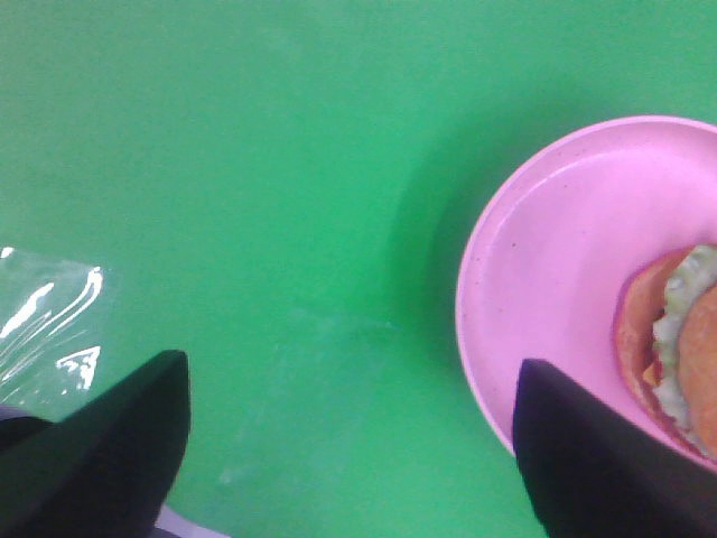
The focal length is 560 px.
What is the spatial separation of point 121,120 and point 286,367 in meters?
0.150

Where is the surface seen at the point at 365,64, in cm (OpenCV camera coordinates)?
(0.4, -9.8, 29.7)

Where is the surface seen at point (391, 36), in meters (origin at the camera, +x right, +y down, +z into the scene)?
(0.017, -0.113, 0.299)

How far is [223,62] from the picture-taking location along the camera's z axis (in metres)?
0.289

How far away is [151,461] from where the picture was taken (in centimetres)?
9.6

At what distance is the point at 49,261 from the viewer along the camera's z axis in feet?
0.919

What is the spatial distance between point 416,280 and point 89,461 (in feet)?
0.772

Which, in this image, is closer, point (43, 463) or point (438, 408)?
point (43, 463)

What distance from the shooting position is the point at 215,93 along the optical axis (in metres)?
0.289

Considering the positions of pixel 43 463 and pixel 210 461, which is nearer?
pixel 43 463

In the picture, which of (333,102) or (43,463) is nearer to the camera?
(43,463)

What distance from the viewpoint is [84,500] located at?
0.228 feet

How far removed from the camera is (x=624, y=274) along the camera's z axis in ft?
1.007

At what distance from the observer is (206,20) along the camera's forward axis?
0.947ft

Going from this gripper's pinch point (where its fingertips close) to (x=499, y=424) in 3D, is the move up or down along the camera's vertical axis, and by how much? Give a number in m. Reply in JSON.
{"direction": "down", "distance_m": 0.056}

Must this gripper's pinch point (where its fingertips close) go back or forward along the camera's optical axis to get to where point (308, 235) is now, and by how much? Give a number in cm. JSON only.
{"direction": "forward", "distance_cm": 17.2}

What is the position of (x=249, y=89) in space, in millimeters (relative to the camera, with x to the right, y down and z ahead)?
(-57, -83, 290)

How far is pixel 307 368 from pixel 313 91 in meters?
0.145

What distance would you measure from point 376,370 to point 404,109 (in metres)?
0.139

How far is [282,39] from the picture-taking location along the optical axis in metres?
0.293

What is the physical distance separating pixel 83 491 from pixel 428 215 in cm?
24.6

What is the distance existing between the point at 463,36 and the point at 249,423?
0.765 feet

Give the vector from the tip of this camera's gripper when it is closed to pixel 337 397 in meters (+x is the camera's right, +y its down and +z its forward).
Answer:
(-0.011, 0.046, 0.172)

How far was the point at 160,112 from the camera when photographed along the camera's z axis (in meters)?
0.285

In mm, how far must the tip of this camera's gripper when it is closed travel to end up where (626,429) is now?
52
